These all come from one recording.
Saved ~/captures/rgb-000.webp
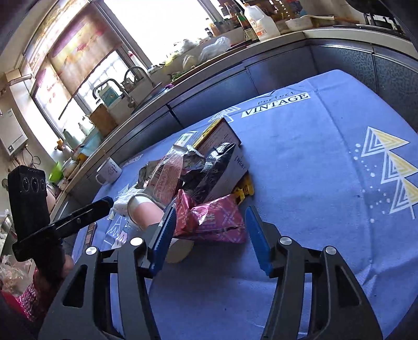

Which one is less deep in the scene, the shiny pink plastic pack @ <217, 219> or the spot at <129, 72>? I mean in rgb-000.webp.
shiny pink plastic pack @ <217, 219>
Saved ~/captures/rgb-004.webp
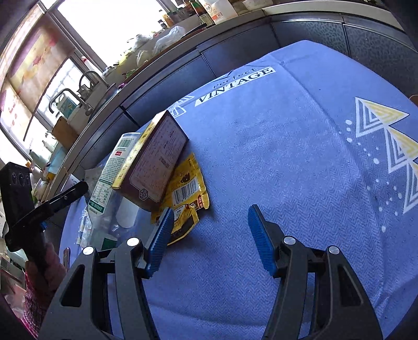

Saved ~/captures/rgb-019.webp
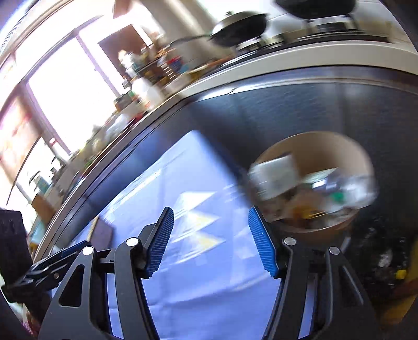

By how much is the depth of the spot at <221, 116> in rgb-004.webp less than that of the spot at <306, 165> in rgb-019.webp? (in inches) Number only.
3.2
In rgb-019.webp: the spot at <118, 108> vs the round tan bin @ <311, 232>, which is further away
spot at <118, 108>
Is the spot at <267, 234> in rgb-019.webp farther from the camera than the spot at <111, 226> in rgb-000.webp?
Nope
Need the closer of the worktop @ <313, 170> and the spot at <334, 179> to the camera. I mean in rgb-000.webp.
spot at <334, 179>
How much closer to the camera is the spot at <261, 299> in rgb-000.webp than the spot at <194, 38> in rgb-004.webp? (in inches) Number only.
13.4
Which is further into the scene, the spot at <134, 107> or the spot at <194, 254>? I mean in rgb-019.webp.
spot at <134, 107>
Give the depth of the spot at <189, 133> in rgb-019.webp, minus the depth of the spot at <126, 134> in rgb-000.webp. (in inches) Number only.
-8.5
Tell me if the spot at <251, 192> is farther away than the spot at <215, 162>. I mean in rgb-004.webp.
Nope
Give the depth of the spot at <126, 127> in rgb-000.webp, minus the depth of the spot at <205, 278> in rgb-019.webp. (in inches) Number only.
20.9
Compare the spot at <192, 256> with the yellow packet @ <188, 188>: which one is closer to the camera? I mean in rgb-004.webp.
spot at <192, 256>
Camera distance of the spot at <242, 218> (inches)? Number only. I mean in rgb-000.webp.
6.8
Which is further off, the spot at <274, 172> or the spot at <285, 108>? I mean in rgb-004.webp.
spot at <285, 108>
